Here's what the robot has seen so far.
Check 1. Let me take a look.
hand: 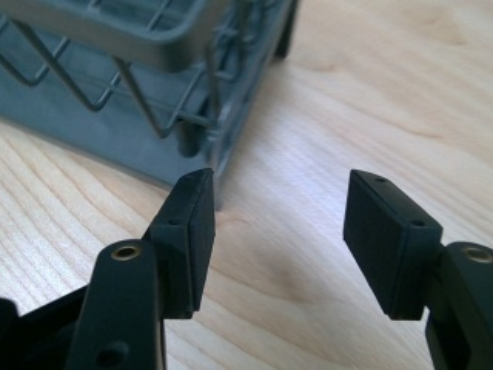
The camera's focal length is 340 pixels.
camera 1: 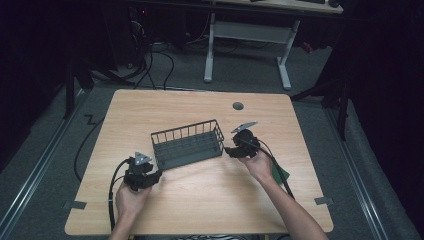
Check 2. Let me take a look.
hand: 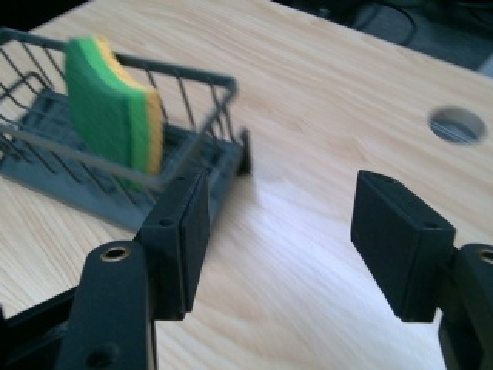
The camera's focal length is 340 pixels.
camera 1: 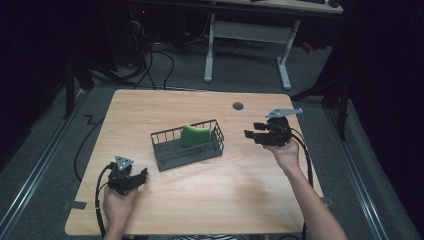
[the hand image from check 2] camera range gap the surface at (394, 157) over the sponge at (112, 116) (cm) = 10.0
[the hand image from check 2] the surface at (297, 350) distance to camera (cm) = 21.5
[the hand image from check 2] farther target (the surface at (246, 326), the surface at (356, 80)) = surface at (356, 80)
